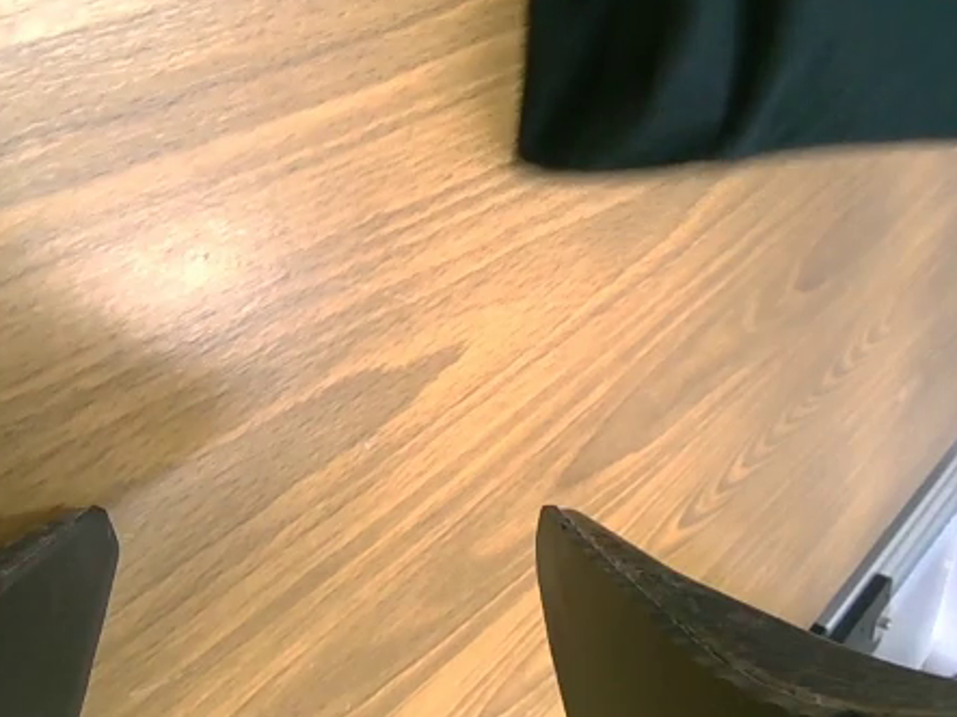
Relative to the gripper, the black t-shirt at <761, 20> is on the right.
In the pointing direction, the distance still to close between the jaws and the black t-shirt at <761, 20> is 12 centimeters.
